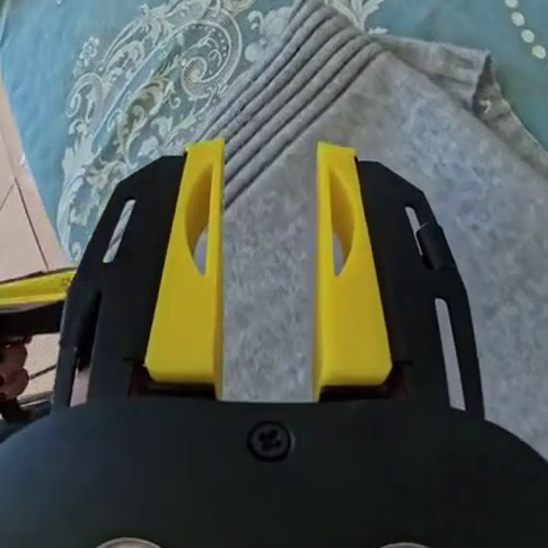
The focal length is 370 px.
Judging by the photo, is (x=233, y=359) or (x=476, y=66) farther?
(x=233, y=359)

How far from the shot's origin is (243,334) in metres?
0.28

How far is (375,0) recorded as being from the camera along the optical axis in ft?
0.72

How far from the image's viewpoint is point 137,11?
1.057 feet

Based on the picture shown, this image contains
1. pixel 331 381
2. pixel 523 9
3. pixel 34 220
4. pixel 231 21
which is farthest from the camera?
pixel 34 220

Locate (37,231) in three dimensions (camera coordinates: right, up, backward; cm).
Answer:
(-95.8, 11.3, -132.3)

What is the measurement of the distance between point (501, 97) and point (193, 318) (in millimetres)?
234

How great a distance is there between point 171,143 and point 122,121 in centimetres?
7.7

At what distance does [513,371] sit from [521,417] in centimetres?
3.5

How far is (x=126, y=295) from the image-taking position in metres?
0.08

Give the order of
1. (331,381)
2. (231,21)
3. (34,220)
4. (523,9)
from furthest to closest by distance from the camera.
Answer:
(34,220), (231,21), (523,9), (331,381)

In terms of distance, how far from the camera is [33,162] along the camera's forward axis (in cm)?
40.7

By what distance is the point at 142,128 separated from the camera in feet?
1.06

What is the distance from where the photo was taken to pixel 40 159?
401 millimetres

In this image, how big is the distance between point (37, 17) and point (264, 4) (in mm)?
434

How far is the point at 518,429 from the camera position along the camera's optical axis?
8.29 inches

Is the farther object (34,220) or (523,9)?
(34,220)

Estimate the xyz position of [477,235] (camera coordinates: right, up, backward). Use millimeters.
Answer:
(123, 17, -204)

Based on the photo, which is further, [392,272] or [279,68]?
[279,68]

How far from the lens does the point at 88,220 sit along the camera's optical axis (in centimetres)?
35.7

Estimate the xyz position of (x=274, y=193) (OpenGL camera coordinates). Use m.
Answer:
(0.000, 0.058, -0.265)

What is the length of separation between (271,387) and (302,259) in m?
0.10

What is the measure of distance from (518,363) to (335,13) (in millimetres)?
276
